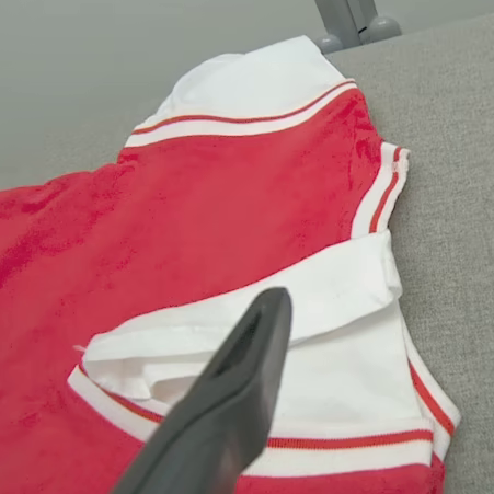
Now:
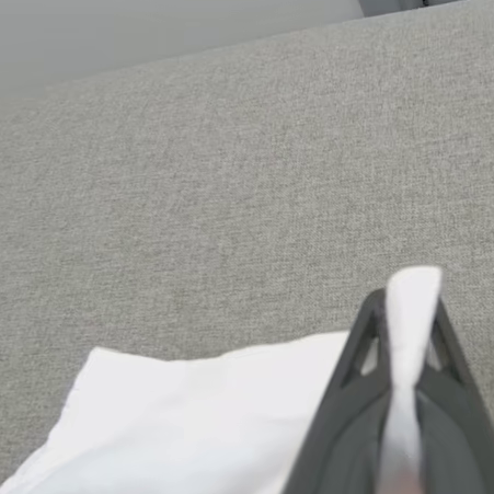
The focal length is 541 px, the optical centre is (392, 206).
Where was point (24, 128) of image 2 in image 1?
[84, 136]
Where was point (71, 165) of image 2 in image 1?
[119, 144]
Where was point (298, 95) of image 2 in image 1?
hidden
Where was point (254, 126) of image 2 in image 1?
hidden
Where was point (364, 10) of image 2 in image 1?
hidden
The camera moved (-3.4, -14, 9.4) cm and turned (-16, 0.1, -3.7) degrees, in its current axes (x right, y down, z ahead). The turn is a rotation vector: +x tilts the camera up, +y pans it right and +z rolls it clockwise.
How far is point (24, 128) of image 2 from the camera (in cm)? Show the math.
Match in image 1: (84, 136)
Lens distortion: too large to triangulate
Estimated depth ≈ 28.6 cm
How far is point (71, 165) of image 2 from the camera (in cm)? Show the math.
Match in image 1: (119, 144)
Lens distortion: small
Without the rotation = (119, 144) rotated by (16, -0.1, 3.7) degrees = (106, -38)
Disparity in y = -38 − 165 = -203 px
Pixels from centre = -38 − 206 = -244 px
Depth = (focal length × move down − pixels from centre × move ahead) / disparity = (541 × (-14) − (-244) × 9.4) / (-203) = (-7574 − (-2293.6)) / (-203) = -5280.4 / (-203) = 26.0 cm
